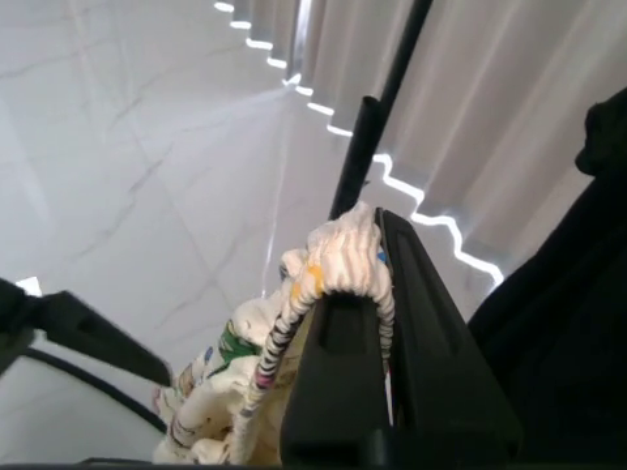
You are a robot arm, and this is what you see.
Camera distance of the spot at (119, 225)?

127.9 centimetres

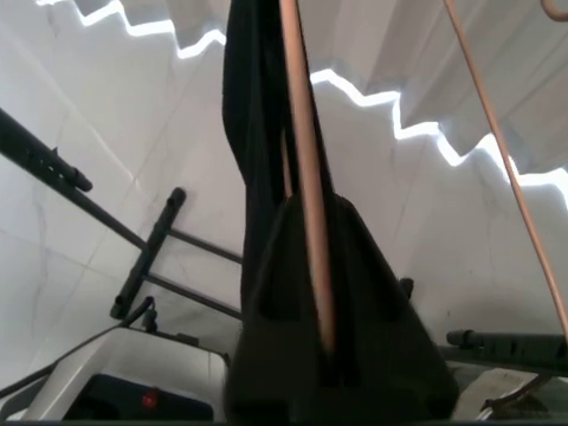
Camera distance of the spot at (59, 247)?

110.0 centimetres

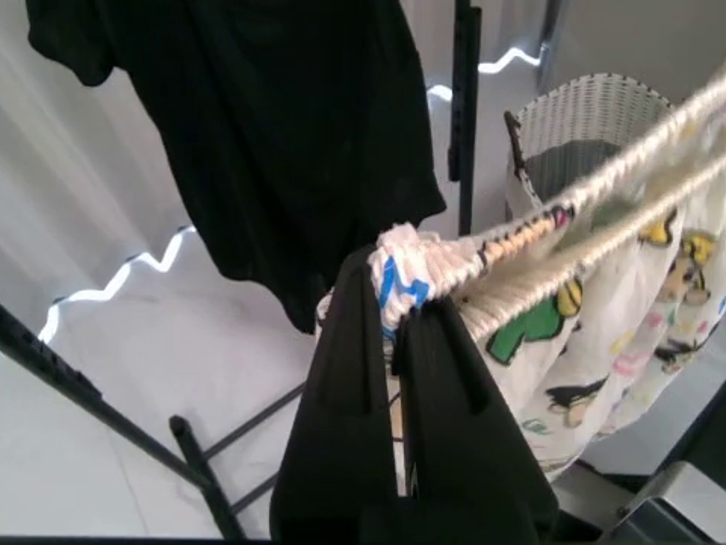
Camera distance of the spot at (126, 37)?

51.4 centimetres

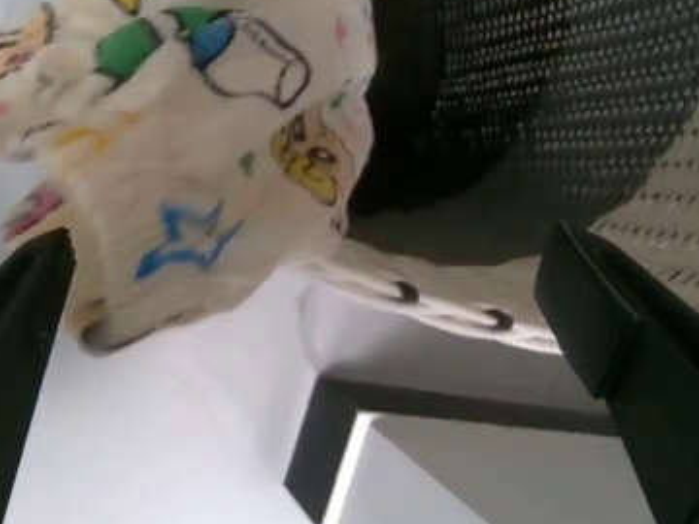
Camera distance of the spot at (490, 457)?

68.5 centimetres

